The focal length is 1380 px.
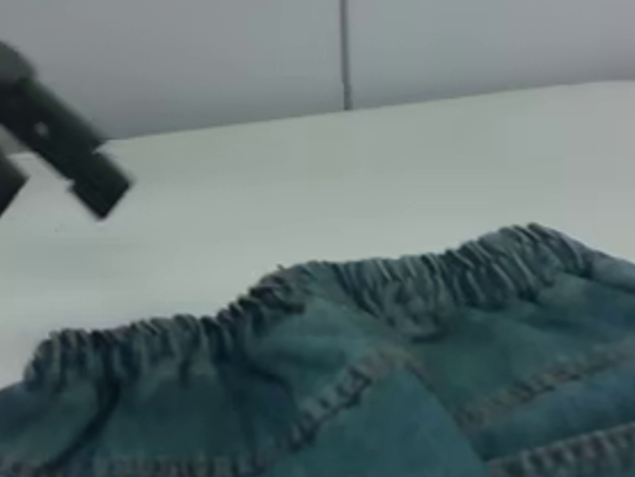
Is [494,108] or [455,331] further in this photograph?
[494,108]

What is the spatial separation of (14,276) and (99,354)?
0.135 metres

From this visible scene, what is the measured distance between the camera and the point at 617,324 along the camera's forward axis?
1.734 feet

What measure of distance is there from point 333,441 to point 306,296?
9.1 cm

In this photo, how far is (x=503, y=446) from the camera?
46.3cm

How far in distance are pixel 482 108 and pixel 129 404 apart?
0.403m

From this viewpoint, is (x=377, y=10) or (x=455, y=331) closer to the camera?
(x=455, y=331)

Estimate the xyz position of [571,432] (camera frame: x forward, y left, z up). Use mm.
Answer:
(469, -83, -64)

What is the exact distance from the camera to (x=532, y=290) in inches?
21.81

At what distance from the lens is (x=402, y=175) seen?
73.5cm

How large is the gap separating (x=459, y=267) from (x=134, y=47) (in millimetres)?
310

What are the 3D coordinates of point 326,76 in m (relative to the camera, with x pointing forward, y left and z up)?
(0.833, -0.006, 0.097)

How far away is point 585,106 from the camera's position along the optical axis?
830 millimetres

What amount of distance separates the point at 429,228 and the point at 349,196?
59 mm

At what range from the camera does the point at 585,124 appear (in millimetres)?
799

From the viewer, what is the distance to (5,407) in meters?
0.490

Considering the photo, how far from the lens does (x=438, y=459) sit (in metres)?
0.433

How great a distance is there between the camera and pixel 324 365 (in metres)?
0.493

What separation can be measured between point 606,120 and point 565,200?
129 millimetres

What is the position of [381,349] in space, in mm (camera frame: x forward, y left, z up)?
(491, -22, -39)
